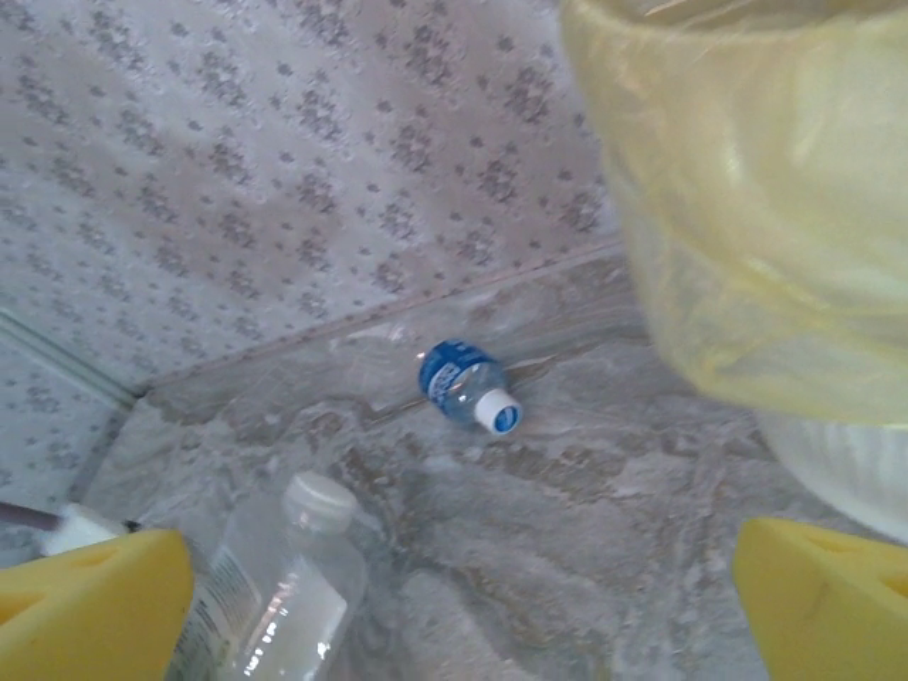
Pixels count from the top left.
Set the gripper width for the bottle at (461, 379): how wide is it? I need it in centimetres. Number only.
6.1
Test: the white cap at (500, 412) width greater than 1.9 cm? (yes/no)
Yes
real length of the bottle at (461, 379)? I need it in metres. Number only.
0.096
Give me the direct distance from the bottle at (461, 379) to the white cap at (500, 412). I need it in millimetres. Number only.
43
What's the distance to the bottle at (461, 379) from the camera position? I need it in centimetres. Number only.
45.0
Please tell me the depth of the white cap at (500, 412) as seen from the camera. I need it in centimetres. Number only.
43.0
